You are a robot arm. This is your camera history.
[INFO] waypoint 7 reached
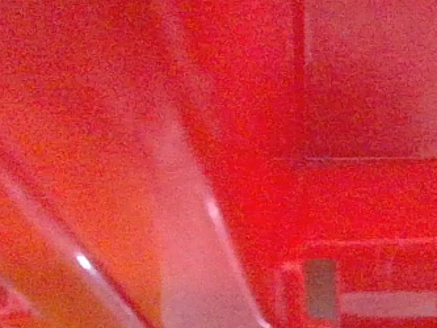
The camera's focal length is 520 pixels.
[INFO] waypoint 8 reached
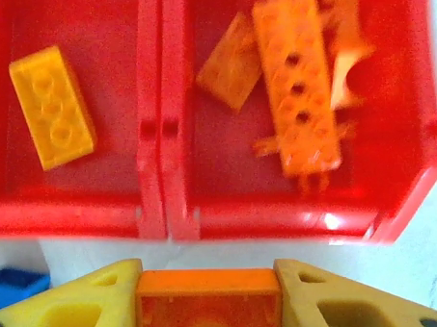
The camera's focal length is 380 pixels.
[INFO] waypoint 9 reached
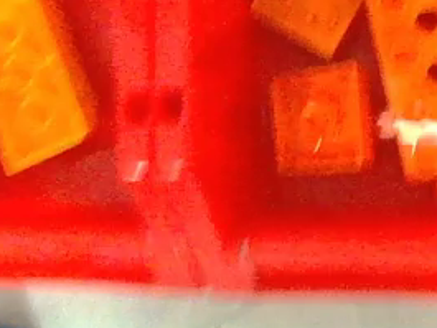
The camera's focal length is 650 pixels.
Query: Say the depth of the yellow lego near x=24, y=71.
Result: ~23.3 centimetres
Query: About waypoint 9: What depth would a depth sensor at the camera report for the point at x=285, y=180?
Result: ~22.2 centimetres
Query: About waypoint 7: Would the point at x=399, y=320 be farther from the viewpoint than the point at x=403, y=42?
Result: no
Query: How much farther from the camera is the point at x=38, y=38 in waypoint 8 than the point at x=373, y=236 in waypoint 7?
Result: 19.5 centimetres
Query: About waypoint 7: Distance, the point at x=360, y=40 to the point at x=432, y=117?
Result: ~1.6 centimetres
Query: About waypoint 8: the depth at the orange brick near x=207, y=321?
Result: ~7.8 centimetres
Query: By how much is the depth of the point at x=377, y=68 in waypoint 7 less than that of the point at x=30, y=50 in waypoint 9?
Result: 15.3 centimetres
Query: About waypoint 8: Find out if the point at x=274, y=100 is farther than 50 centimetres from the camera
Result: no
